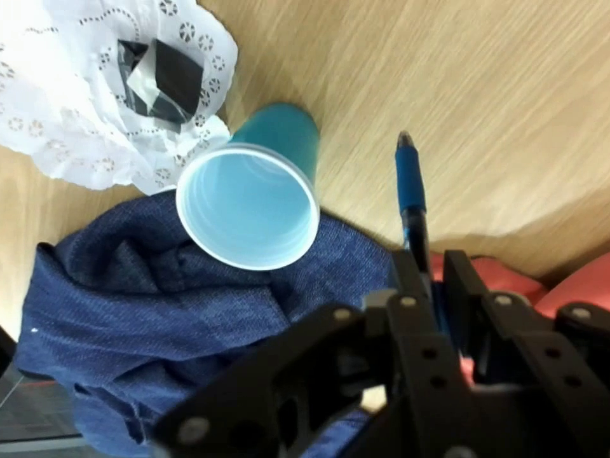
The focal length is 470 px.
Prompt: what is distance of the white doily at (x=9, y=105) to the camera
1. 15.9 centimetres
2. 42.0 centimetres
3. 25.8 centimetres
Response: 2. 42.0 centimetres

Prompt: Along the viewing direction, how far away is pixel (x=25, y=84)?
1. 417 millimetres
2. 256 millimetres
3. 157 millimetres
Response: 1. 417 millimetres

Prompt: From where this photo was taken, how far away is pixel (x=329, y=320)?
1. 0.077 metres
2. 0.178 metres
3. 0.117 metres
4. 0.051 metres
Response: 3. 0.117 metres

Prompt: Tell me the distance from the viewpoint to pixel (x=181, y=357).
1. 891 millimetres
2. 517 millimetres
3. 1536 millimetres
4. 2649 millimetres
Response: 2. 517 millimetres

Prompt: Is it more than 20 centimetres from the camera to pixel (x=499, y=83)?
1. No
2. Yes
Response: 2. Yes

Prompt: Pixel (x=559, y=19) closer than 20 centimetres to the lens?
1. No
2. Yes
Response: 1. No

